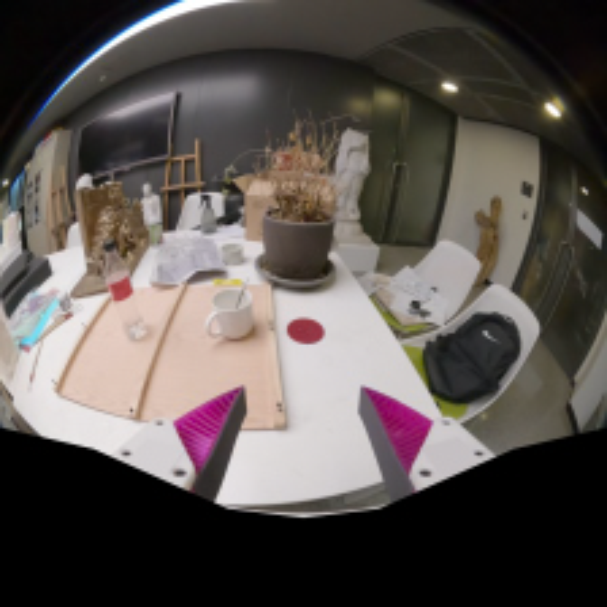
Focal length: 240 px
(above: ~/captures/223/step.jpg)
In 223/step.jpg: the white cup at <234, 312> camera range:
0.460 m
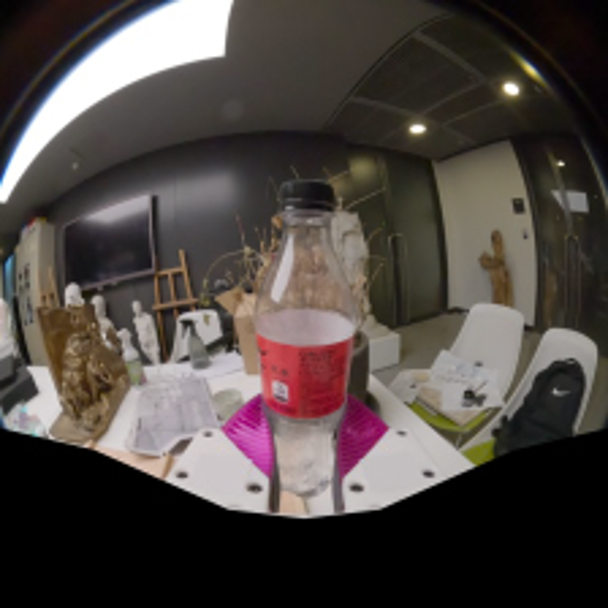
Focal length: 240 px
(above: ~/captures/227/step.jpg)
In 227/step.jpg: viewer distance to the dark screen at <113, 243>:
1.851 m
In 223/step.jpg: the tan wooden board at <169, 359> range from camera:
0.438 m
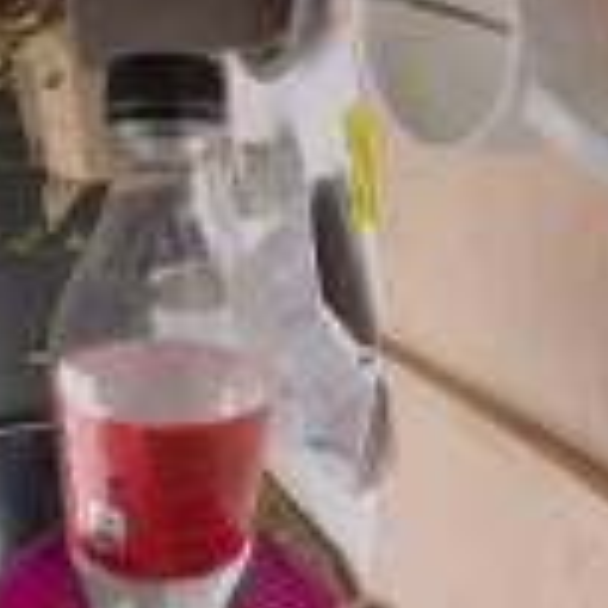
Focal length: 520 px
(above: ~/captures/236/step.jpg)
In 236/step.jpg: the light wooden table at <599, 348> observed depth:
0.203 m
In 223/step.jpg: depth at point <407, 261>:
3.006 m
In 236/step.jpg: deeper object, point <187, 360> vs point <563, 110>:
Point <563, 110>
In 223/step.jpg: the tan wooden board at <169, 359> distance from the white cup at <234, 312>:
0.182 m
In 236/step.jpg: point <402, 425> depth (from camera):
0.389 m
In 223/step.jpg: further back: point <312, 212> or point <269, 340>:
Point <312, 212>
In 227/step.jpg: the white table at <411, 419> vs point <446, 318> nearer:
The white table at <411, 419>
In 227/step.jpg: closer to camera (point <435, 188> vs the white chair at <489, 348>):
The white chair at <489, 348>
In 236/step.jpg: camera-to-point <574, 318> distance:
0.217 m
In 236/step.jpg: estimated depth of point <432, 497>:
0.352 m
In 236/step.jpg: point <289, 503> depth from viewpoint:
0.686 m
